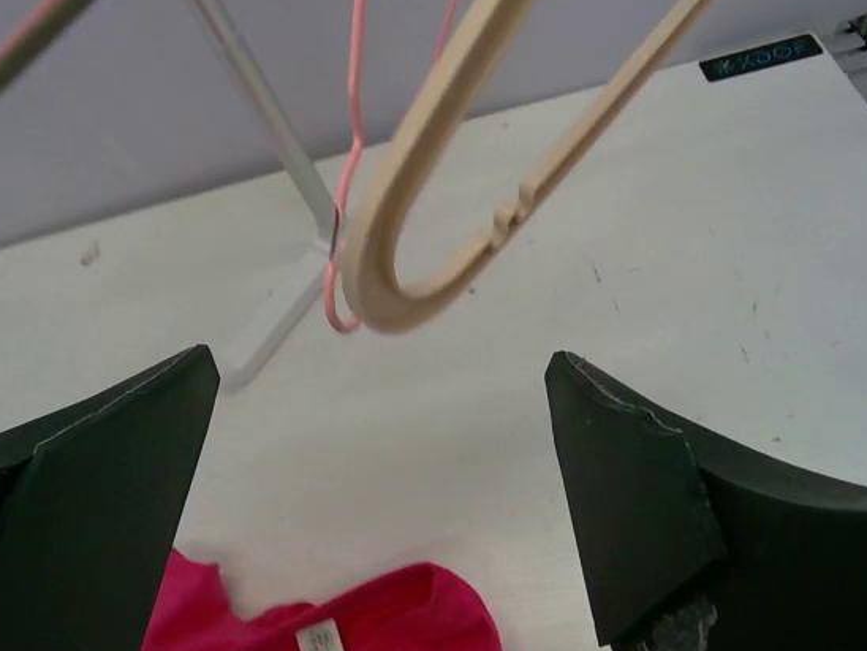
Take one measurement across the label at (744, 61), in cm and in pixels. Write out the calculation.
Real size ≈ 11.1 cm
Edges: (705, 72), (816, 43)
Size in pixels = √((816 - 705)² + (72 - 43)²) = 115 px
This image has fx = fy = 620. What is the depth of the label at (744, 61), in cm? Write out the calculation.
Depth = focal length · real size / size in pixels = 620 · 11.1 / 115 = 59.8 cm
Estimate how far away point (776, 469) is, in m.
0.082
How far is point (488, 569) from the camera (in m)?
0.456
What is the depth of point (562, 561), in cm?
44.5
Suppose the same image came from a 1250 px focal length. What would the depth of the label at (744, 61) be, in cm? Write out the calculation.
Depth = focal length · real size / size in pixels = 1250 · 11.1 / 115 = 120.7 cm
